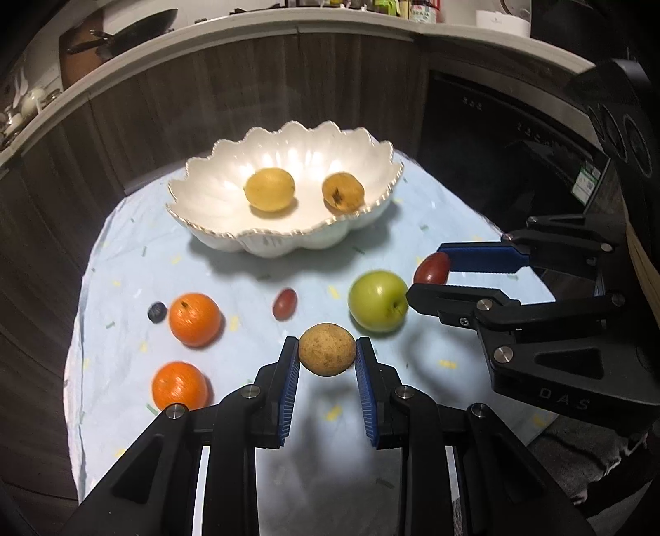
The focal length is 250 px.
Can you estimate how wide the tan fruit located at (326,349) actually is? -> 2.5 cm
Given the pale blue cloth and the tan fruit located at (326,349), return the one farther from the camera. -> The pale blue cloth
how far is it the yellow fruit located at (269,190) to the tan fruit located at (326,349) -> 21.4 cm
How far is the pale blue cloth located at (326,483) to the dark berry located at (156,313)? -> 20.7 cm
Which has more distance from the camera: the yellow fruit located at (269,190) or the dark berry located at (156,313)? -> The yellow fruit
